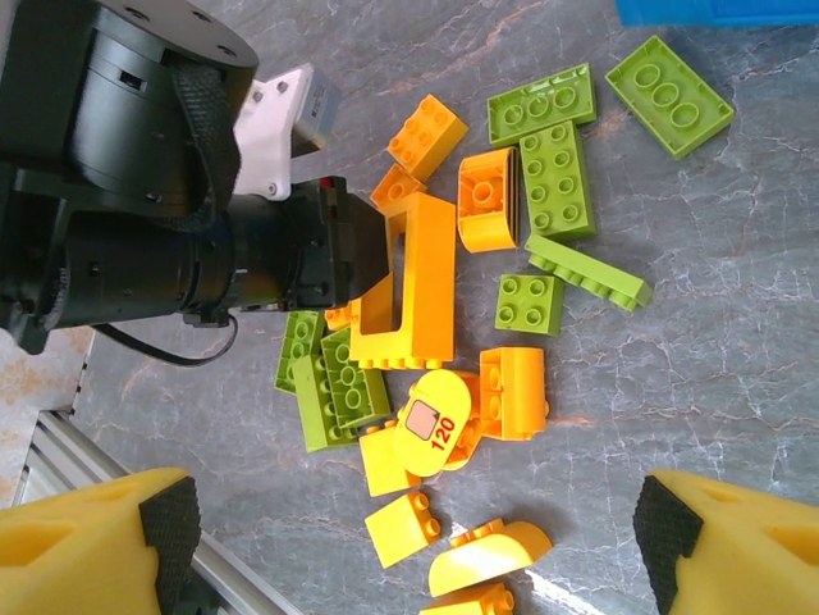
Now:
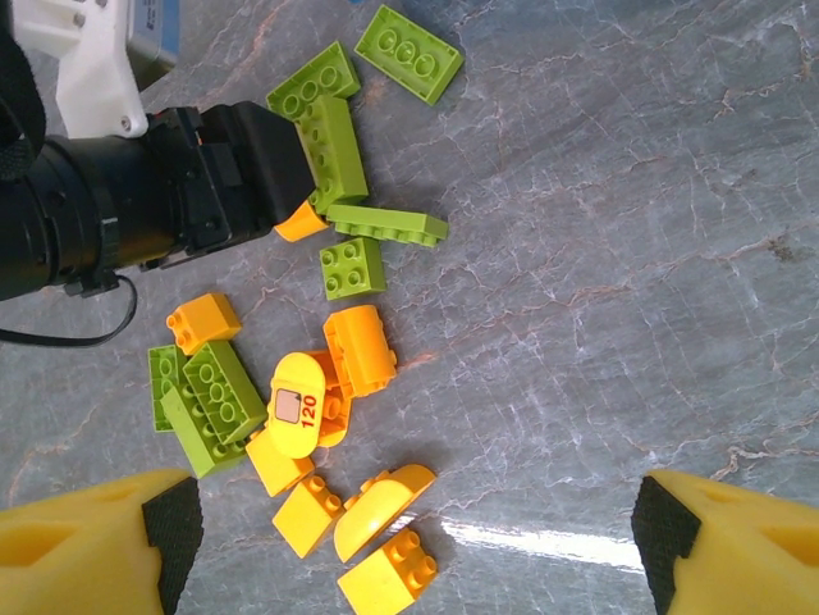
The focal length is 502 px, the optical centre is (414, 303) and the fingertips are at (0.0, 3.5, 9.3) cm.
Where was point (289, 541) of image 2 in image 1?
[376, 544]
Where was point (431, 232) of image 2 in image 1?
[637, 298]
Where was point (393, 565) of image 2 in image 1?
out of view
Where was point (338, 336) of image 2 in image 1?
[501, 371]
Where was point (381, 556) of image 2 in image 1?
[476, 607]
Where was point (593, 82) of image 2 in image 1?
out of view
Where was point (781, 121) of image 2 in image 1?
out of view
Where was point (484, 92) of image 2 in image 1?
[745, 162]
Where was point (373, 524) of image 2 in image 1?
[477, 574]
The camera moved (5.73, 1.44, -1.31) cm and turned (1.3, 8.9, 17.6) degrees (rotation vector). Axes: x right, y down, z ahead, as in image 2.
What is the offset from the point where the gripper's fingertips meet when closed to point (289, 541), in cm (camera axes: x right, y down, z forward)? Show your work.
Match in image 1: (376, 544)
Lens distortion: small
Without the rotation = (376, 544) rotated by (-1.3, -8.9, -17.6) degrees = (376, 573)
Disparity in x = 376 - 289 = 87 px
Pixels from centre = 376 - 414 = -38 px
Depth = (focal length * move right - pixels from centre * move ahead) / disparity = (502 * 5.73 - (-38) * (-1.31)) / 87 = (2876.46 - 49.78) / 87 = 2826.68 / 87 = 32.5 cm
Right of the camera = (x - centre x) * depth / focal length = (289 - 414) * 32.5 / 502 = -8.1 cm
Down from the camera = (y - centre y) * depth / focal length = (541 - 303) * 32.5 / 502 = 15.4 cm
From the fingertips = (right, down, depth) - fingertips = (-8.1, 15.4, 32.5) - (0.0, 3.5, 9.3) = (-8.1, 11.9, 23.2) cm
If I closed now, would that point be between the fingertips? no
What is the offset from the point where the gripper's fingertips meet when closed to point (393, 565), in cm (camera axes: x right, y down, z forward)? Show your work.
Match in image 1: out of view, so can't triangulate
Estimated depth ~ 26.6 cm
Right of the camera = (x - centre x) * depth / focal length = (393 - 414) * 26.6 / 502 = -1.1 cm
Down from the camera = (y - centre y) * depth / focal length = (565 - 303) * 26.6 / 502 = 13.9 cm
From the fingertips = (right, down, depth) - fingertips = (-1.1, 13.9, 26.6) - (0.0, 3.5, 9.3) = (-1.1, 10.4, 17.3) cm
If I closed now, would that point be between the fingertips? no
